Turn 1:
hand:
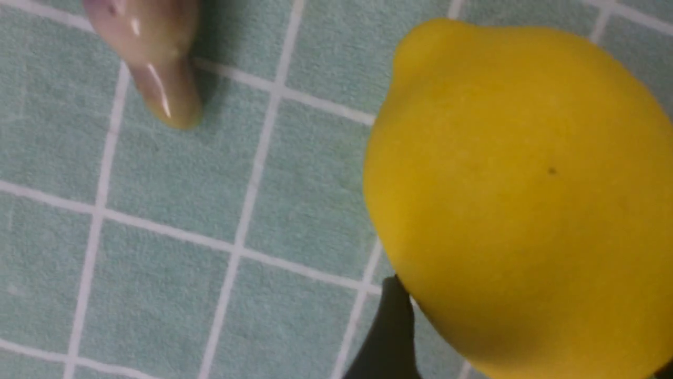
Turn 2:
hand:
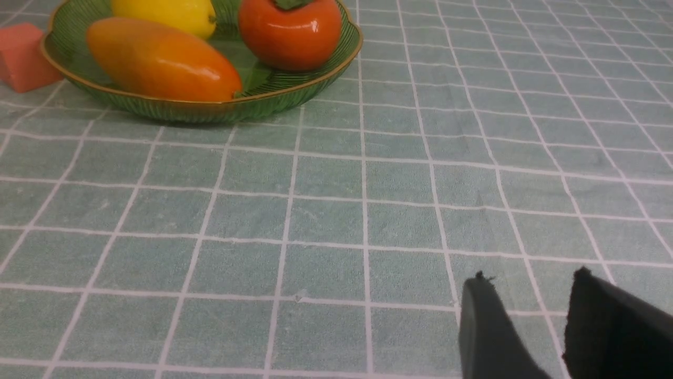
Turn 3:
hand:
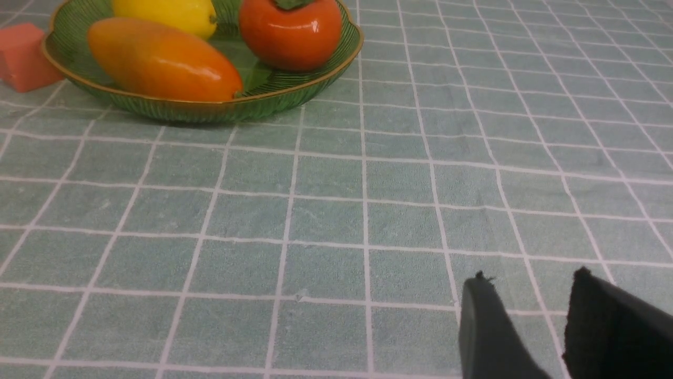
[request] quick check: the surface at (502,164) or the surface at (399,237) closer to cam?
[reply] In the depth comparison of the surface at (502,164) and the surface at (399,237), the closer one is the surface at (399,237).
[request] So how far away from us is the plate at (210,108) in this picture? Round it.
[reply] The z-distance from the camera to the plate at (210,108) is 0.32 metres.
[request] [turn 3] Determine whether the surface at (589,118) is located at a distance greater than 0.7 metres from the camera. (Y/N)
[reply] N.
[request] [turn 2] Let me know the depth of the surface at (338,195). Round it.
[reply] From the lens, the surface at (338,195) is about 0.31 metres away.
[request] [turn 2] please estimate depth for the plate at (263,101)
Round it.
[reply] The plate at (263,101) has a depth from the camera of 0.33 metres.
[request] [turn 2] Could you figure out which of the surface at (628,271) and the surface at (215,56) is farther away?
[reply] Between the surface at (215,56) and the surface at (628,271), the one that lies farther from the camera is the surface at (215,56).
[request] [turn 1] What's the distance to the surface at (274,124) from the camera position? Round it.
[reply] The z-distance from the camera to the surface at (274,124) is 0.13 metres.
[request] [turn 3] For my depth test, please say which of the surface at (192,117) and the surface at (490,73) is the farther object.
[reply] Comparing the surface at (490,73) and the surface at (192,117), the more distant object is the surface at (490,73).
